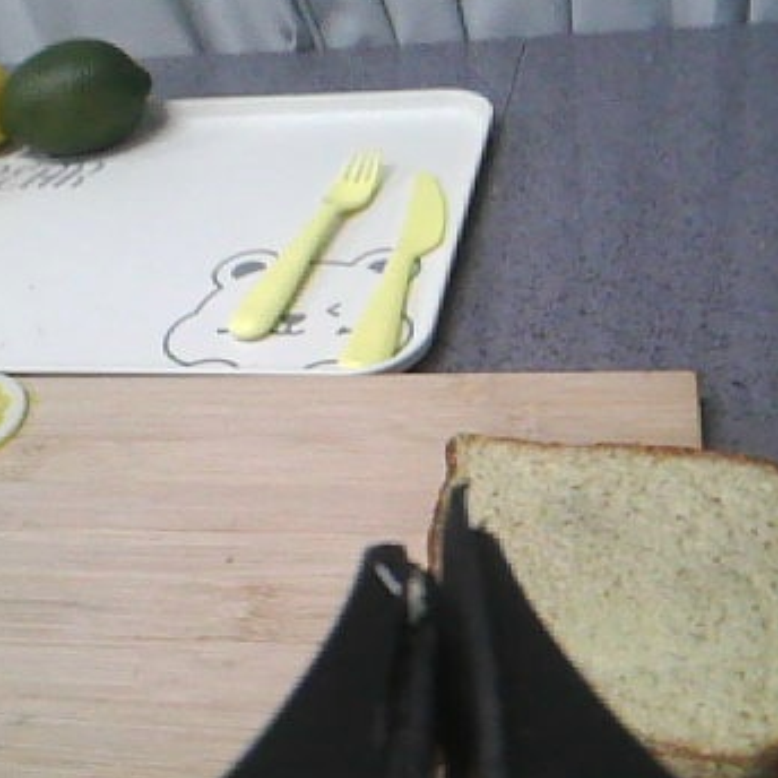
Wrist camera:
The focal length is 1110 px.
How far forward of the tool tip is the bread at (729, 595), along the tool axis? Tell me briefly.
174 mm.

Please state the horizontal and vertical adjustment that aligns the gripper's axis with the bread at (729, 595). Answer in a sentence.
Go 86 mm right and 115 mm down.

